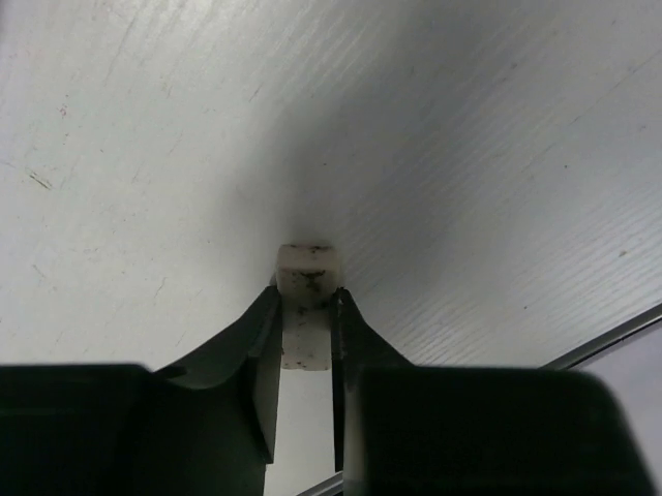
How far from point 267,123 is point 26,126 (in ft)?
0.220

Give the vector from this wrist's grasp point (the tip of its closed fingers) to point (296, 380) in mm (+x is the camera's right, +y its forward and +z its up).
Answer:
(-7, 36, -42)

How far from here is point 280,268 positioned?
0.429 ft

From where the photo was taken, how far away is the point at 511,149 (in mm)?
115

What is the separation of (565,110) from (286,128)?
75mm

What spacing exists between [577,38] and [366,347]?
0.090 metres

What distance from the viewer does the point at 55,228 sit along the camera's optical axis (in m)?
0.133

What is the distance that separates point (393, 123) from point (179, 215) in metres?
0.072

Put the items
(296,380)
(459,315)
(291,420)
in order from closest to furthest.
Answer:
1. (459,315)
2. (296,380)
3. (291,420)

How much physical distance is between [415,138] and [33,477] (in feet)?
0.352

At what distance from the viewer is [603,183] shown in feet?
0.399

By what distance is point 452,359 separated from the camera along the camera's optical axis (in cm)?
17.6

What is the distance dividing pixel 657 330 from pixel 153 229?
0.195 metres

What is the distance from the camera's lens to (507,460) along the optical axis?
0.030m

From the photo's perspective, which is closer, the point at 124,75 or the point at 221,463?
the point at 221,463

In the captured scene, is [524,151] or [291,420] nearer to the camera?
[524,151]

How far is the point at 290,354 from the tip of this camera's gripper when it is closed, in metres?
0.024

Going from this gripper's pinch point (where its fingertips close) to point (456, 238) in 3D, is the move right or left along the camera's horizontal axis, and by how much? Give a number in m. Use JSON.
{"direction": "right", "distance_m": 0.050}

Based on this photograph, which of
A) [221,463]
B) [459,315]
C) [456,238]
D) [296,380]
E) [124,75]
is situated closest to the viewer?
[221,463]

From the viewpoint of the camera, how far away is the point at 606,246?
0.449 ft

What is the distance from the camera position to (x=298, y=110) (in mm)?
108

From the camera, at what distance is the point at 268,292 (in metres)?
0.135

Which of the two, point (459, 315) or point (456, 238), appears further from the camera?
point (459, 315)

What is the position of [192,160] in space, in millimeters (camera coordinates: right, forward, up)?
(-38, 118, 27)

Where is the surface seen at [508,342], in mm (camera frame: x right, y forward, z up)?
(77, 169, -38)

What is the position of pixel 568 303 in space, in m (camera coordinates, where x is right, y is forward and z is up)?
(0.094, 0.154, -0.020)

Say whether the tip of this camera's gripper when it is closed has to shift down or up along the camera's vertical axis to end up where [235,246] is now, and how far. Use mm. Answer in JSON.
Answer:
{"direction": "up", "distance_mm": 19}
